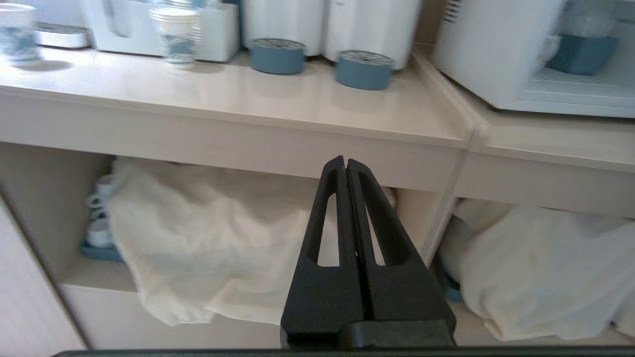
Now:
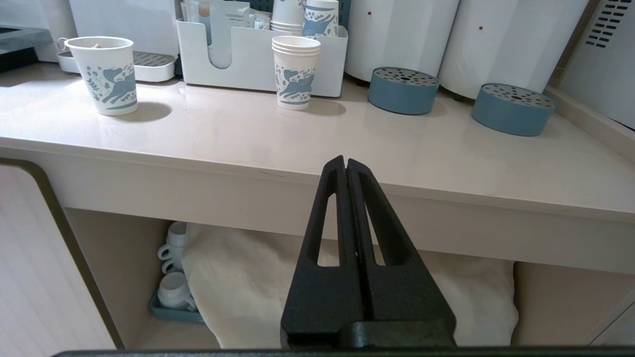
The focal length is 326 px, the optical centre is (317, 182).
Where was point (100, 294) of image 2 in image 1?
[22, 222]
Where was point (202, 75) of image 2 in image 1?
[109, 43]
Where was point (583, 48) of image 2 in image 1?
[443, 23]
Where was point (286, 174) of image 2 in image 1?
[138, 104]
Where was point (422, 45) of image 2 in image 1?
[296, 19]
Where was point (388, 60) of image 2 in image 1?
[271, 32]
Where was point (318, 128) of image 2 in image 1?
[188, 80]
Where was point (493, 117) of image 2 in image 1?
[342, 75]
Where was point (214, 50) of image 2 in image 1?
[117, 22]
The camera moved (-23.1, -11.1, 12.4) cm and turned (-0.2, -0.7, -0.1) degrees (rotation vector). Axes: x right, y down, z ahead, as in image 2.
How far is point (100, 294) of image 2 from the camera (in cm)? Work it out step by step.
Match in image 1: (22, 222)
Lens distortion: small
With the camera's turn undone = (22, 222) rotated by (0.2, 0.7, 0.1) degrees = (29, 220)
Disparity in y = 220 - 294 = -74 px
Pixels from centre = 220 - 182 = 38 px
Depth = (focal length · move down - pixels from centre · move ahead) / disparity = (326 · (-11.1) - 38 · 12.4) / (-74) = (-3618.6 - 471.2) / (-74) = -4089.8 / (-74) = 55.3 cm
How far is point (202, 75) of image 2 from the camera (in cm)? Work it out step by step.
Match in image 1: (109, 43)
Lens distortion: small
With the camera's turn undone = (109, 43) rotated by (0.2, 0.7, 0.1) degrees = (114, 42)
Disparity in x = 114 - 202 = -88 px
Pixels from centre = 114 - 317 = -203 px
Depth = (focal length · move right - pixels from centre · move ahead) / disparity = (326 · (-23.1) - (-203) · 12.4) / (-88) = (-7530.6 - (-2517.2)) / (-88) = -5013.4 / (-88) = 57.0 cm
